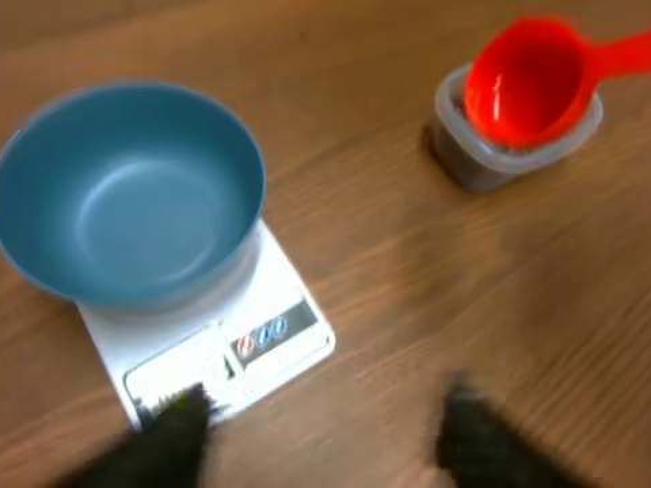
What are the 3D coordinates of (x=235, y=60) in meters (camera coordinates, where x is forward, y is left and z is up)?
(0.481, 0.098, 0.200)

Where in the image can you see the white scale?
(254,344)

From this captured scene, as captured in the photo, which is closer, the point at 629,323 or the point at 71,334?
the point at 71,334

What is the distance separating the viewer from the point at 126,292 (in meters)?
0.31

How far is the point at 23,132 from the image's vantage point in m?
0.28

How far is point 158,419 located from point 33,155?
29.0 cm

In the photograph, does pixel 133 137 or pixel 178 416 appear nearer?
pixel 178 416

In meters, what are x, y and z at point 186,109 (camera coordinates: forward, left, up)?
(0.327, 0.102, 0.100)

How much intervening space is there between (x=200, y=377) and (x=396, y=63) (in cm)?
40.4

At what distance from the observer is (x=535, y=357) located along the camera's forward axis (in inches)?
14.65

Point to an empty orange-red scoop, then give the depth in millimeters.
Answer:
(529, 83), 238 millimeters

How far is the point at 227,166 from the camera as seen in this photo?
34.5 centimetres

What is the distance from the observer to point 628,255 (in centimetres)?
43.3

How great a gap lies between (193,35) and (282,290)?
32.4 centimetres

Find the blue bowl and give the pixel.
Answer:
[130, 190]

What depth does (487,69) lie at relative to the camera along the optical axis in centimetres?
24.4

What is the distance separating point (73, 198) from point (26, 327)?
4.08 inches

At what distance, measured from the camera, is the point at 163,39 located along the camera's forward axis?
0.48 m

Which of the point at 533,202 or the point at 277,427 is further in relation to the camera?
the point at 533,202

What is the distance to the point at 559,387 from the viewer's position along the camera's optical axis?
0.36m
